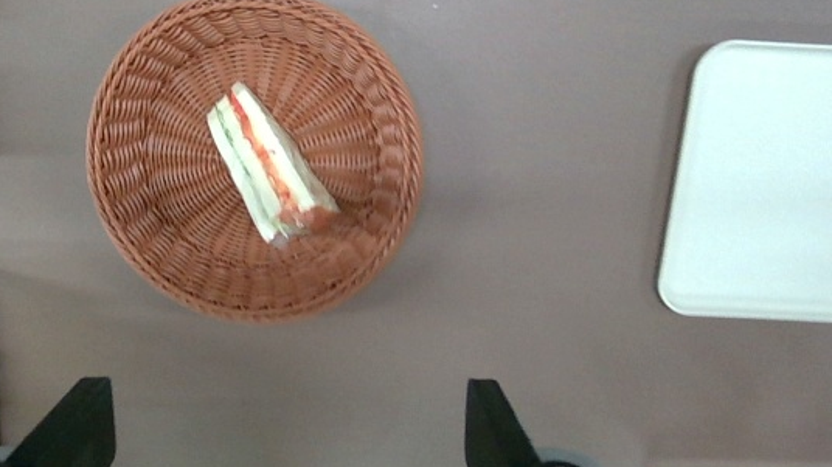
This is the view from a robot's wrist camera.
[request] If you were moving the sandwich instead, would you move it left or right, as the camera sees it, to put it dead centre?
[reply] right
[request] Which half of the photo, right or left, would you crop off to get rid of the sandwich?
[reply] left
